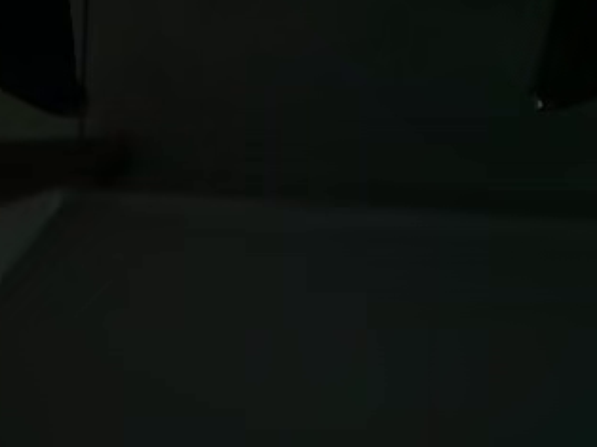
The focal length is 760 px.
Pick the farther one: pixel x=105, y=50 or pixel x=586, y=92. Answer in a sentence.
That would be pixel x=105, y=50.

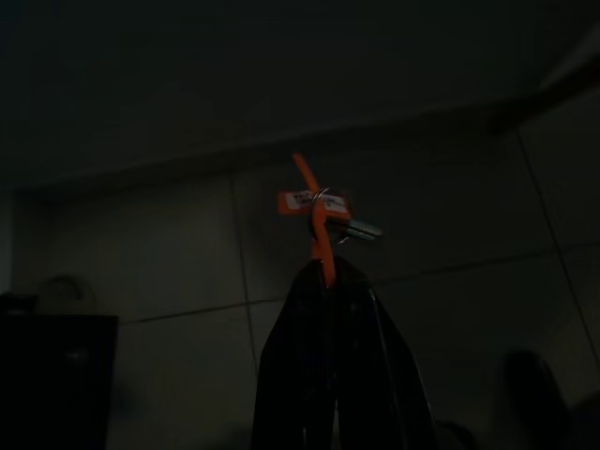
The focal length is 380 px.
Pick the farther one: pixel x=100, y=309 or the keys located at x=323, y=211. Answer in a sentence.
That would be pixel x=100, y=309.

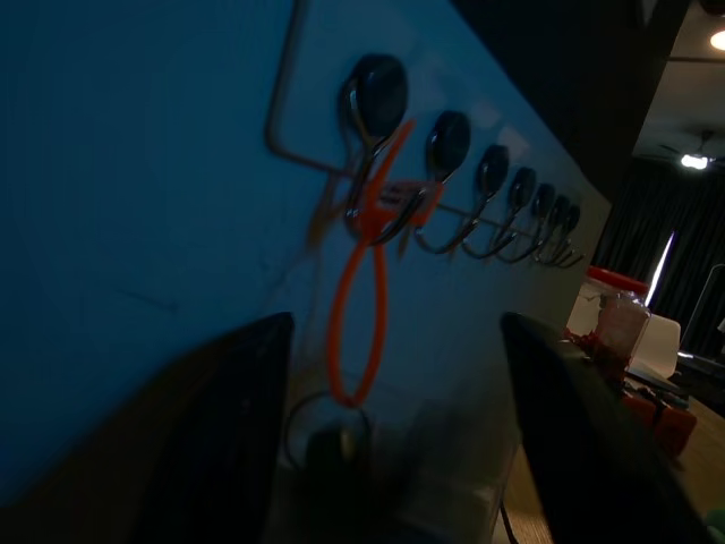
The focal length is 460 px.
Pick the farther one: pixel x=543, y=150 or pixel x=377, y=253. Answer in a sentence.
That would be pixel x=543, y=150.

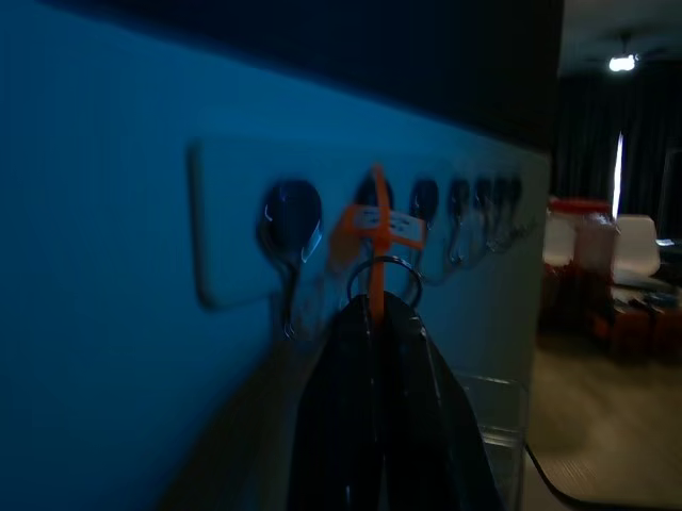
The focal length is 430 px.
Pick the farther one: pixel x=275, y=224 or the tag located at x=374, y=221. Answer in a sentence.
That would be the tag located at x=374, y=221.

